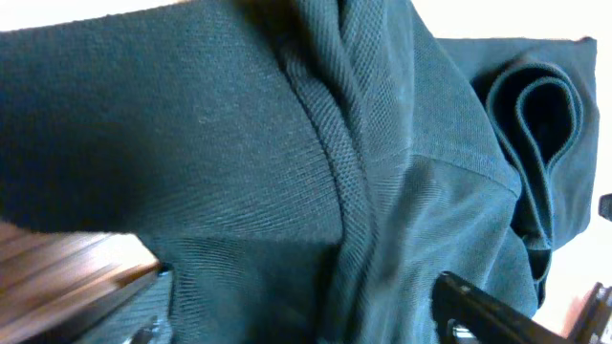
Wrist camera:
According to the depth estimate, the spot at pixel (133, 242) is 0.087m from the camera.
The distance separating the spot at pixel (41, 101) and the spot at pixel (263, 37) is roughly 0.059m.
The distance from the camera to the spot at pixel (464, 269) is 0.160m.
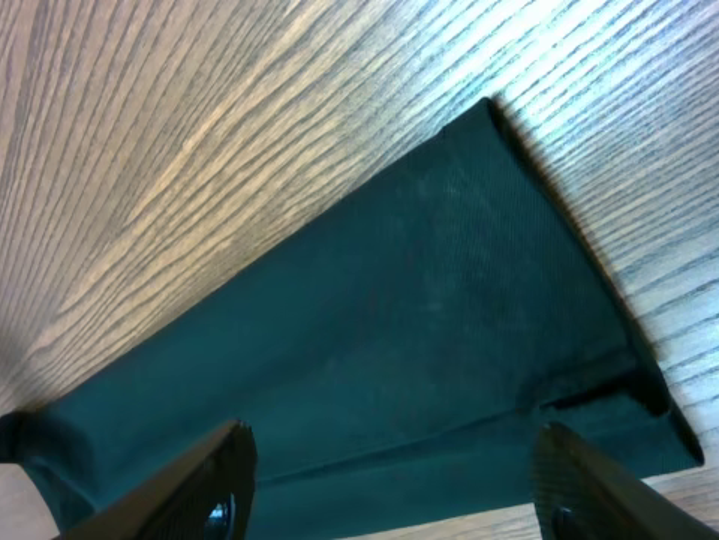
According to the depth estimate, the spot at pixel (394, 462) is 0.269m from the camera.
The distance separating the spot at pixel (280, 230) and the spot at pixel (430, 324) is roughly 0.093m.
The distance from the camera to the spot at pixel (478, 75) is 0.179m.
